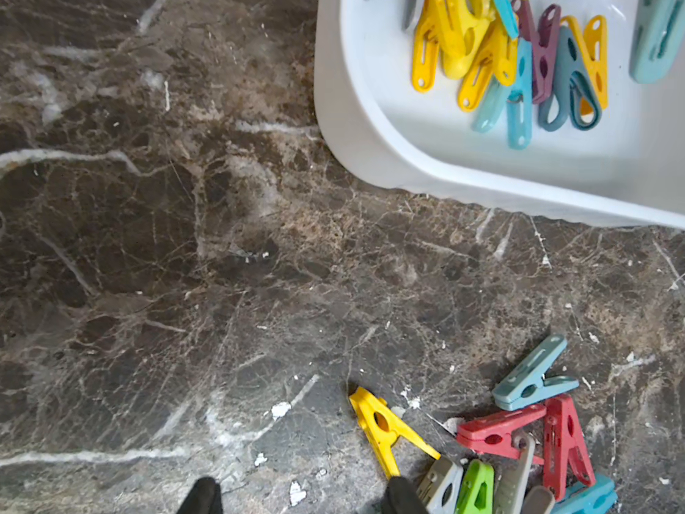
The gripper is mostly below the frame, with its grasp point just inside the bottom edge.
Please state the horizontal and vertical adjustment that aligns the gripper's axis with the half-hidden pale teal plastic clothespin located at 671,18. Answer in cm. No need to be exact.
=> Right: 15 cm; up: 10 cm
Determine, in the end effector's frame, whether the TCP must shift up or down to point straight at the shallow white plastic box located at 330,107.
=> Up
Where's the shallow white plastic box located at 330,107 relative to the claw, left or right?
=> Right
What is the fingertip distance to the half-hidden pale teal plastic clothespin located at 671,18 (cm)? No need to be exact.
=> 22 cm
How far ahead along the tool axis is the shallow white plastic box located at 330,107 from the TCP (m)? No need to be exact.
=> 0.12 m
